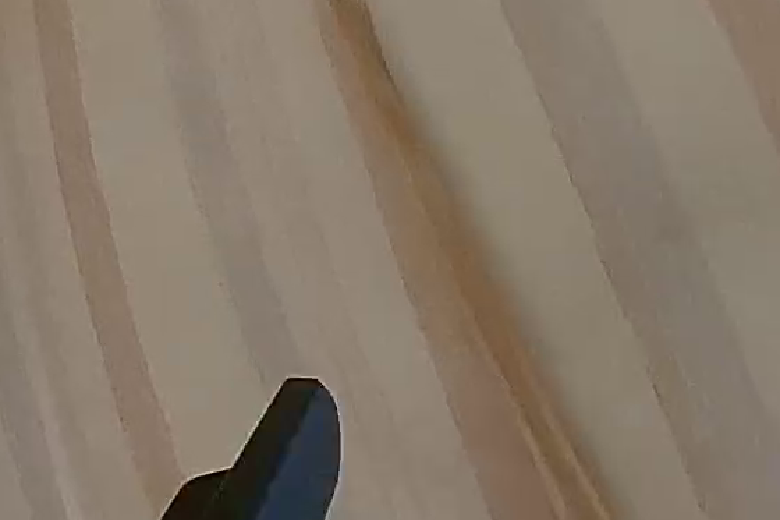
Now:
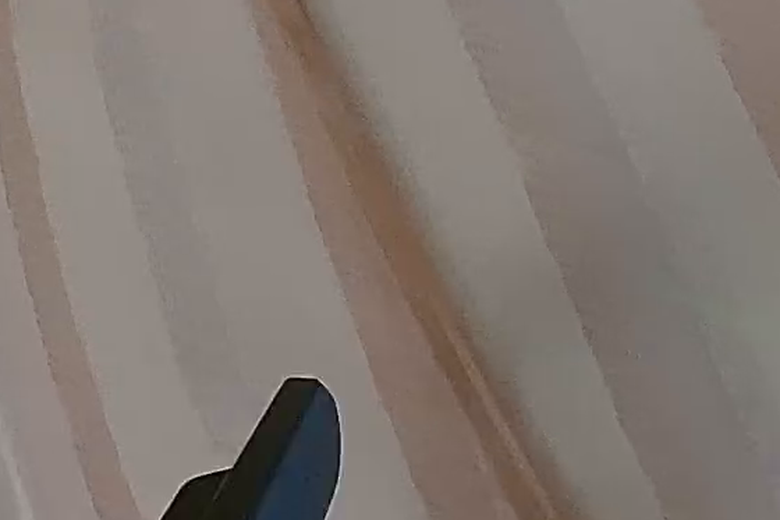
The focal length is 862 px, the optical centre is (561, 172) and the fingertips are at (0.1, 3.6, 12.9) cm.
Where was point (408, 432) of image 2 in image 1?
[488, 479]
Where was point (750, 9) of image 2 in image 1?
out of view
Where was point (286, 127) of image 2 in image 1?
[373, 198]
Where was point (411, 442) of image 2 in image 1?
[491, 488]
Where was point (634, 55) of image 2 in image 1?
[704, 153]
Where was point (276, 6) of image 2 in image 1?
[368, 85]
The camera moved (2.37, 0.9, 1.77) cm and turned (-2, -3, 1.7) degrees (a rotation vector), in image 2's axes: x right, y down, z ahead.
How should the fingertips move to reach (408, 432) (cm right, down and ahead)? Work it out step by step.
Match in image 1: (488, 479)
Lens distortion: small
With the camera's turn undone = (488, 479) rotated by (2, 3, -1.7) degrees = (542, 446)
Parallax in x = 542 - 408 = 134 px
Pixels from centre = 542 - 561 = -19 px
Depth = (focal length × move right - pixels from centre × move ahead) / parallax = (862 × 2.37 - (-19) × 1.77) / 134 = (2042.94 - (-33.63)) / 134 = 2076.57 / 134 = 15.5 cm
Right of the camera ≈ -2.8 cm
Down from the camera ≈ 4.8 cm
From the fingertips = (right, down, depth) - fingertips = (-2.8, 4.8, 15.5) - (0.1, 3.6, 12.9) = (-2.9, 1.2, 2.6) cm
Is that point where the fingertips would close? no
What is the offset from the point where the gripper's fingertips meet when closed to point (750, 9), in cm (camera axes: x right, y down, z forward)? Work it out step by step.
Match in image 1: out of view, so can't triangulate
Estimated depth ≈ 14.4 cm
Right of the camera = (x - centre x) × depth / focal length = (750 - 561) × 14.4 / 862 = 3.2 cm
Down from the camera = (y - centre y) × depth / focal length = (9 - 172) × 14.4 / 862 = -2.7 cm
From the fingertips = (right, down, depth) - fingertips = (3.2, -2.7, 14.4) - (0.1, 3.6, 12.9) = (3.1, -6.3, 1.5) cm
Is that point where the fingertips would close? no
